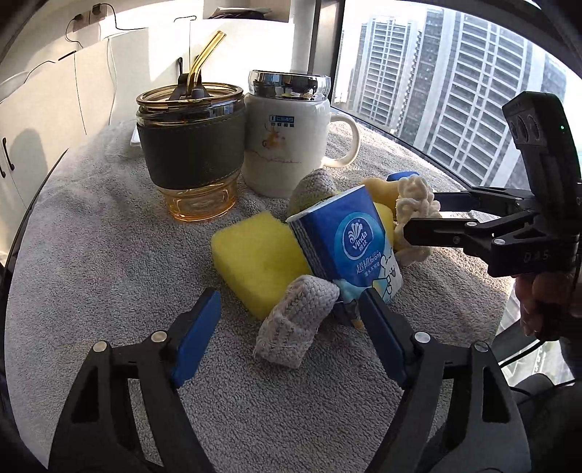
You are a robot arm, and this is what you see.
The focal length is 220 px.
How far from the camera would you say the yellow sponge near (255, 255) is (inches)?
The yellow sponge near (255, 255) sits about 5.3 inches away.
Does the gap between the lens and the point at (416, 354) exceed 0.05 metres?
Yes.
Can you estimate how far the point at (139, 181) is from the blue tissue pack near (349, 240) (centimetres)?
About 25.3 centimetres, straight-line.
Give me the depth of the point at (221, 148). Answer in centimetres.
About 14.8 centimetres from the camera.
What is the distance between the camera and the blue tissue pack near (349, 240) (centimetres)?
I'd estimate 11.9 centimetres.
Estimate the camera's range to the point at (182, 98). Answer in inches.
Looks like 5.3 inches.
